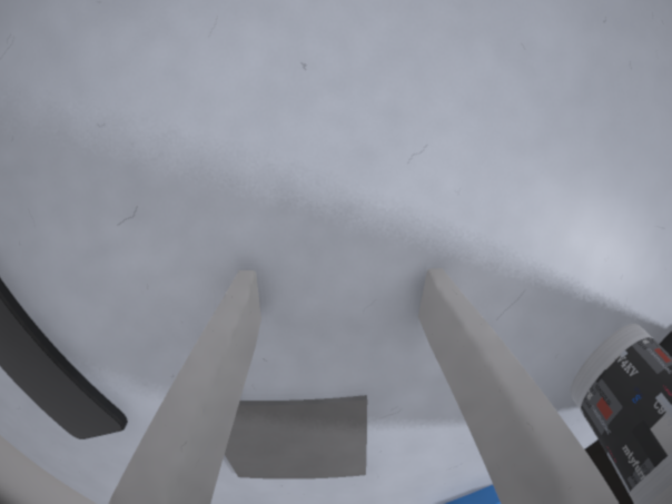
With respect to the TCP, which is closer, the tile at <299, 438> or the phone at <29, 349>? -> The tile
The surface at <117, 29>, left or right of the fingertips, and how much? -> 0.076m left
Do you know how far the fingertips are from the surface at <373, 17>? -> 0.095m
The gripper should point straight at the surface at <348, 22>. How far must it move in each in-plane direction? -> 0.000m right / 0.093m up
